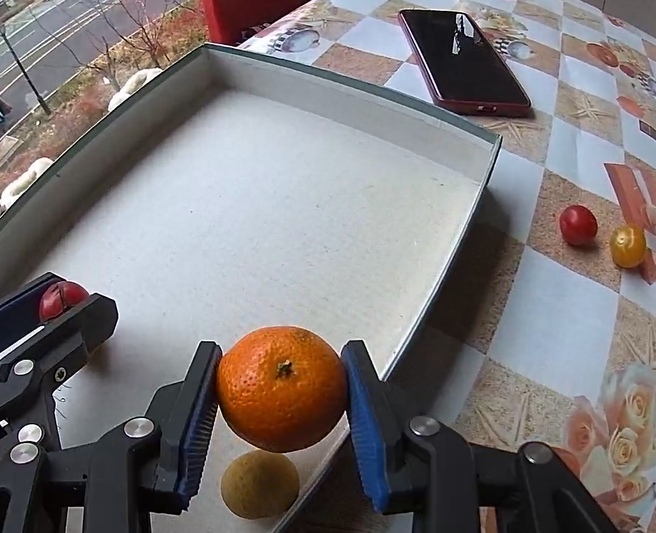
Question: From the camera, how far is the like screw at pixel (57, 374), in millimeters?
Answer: 98 mm.

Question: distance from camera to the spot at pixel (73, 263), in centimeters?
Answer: 18.0 cm.

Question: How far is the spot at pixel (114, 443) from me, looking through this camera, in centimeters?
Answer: 6.6 cm.

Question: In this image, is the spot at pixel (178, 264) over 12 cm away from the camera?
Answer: Yes.

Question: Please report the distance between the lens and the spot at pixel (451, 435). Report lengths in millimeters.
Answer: 76 mm.

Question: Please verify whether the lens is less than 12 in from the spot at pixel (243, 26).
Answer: No.

